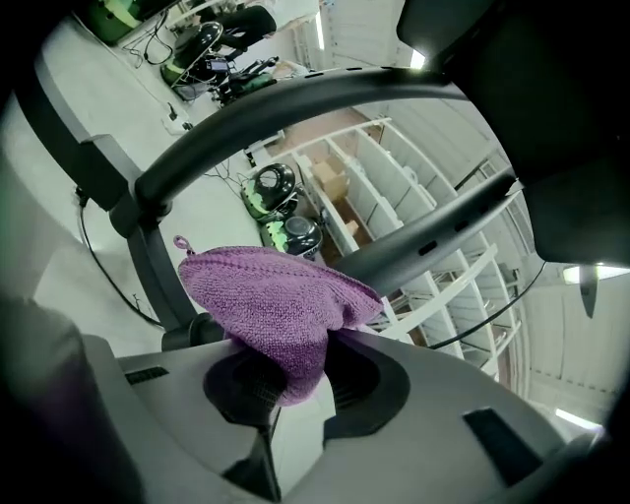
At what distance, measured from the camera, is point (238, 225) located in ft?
2.405

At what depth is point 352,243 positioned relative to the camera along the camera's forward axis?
114.6 centimetres

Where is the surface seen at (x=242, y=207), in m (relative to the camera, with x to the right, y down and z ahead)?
(-0.456, -0.305, 0.916)

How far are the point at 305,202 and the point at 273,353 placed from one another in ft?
4.404

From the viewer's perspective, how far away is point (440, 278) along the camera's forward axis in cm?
142.6

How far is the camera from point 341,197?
146.0 cm

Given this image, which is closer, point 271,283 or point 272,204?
point 271,283

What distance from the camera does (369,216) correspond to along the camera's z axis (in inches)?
60.96

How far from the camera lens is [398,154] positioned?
1.605 meters

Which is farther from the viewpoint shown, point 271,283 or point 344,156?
point 344,156

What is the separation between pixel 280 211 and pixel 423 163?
1684 millimetres

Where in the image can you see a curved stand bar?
[295,108]

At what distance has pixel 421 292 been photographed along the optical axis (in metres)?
1.167

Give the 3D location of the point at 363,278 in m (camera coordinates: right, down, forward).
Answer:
(0.041, 0.020, 0.113)

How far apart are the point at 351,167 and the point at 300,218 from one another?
805 millimetres

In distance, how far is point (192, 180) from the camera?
13.0cm

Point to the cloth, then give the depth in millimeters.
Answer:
(277, 295), 82 millimeters

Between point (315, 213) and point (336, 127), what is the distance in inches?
78.08

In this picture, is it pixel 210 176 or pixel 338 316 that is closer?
pixel 338 316
